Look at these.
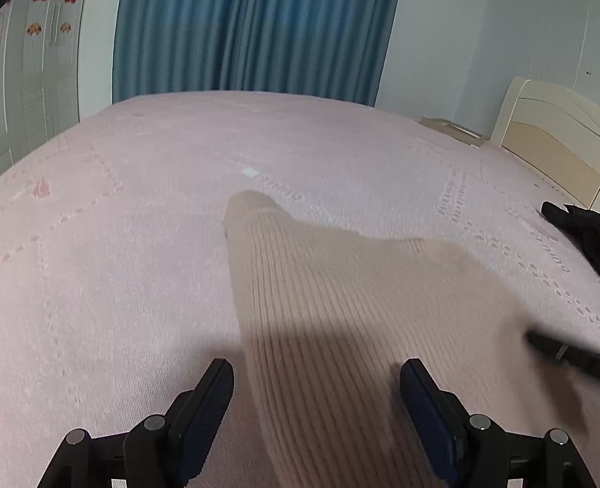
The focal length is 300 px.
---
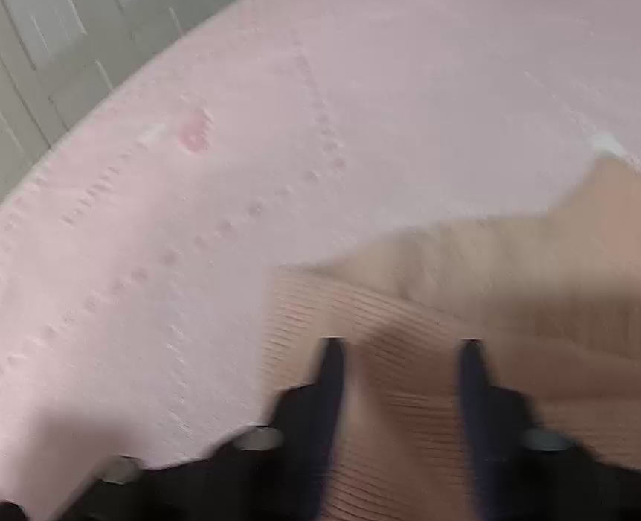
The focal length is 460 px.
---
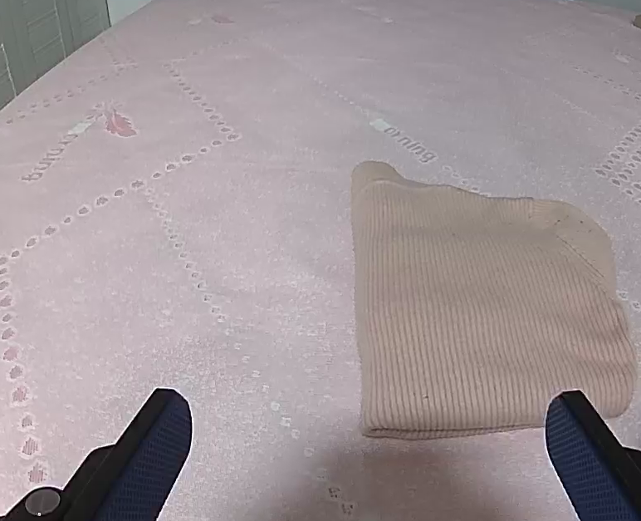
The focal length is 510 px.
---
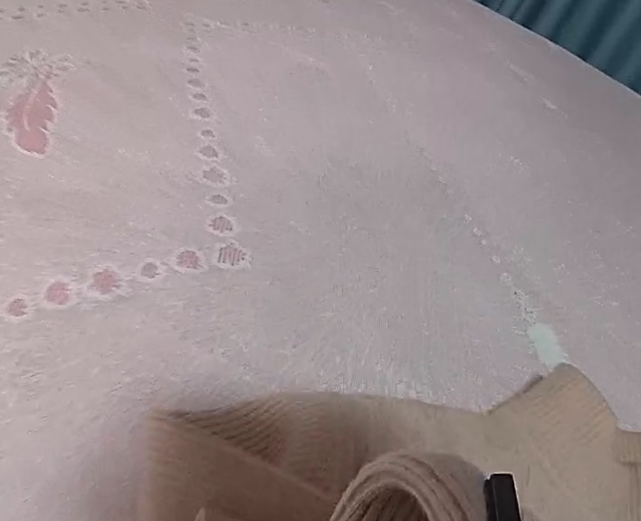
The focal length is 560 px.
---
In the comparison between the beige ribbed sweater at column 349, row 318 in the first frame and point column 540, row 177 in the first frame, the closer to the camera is the beige ribbed sweater at column 349, row 318 in the first frame.
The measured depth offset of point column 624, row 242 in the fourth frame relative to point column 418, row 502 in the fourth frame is 0.37 meters.
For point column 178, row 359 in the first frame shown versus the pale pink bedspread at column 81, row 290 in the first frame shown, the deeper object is the pale pink bedspread at column 81, row 290 in the first frame shown.
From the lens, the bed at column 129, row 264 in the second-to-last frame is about 0.45 meters away.
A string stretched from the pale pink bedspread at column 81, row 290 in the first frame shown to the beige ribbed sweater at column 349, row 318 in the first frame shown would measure 0.22 meters.
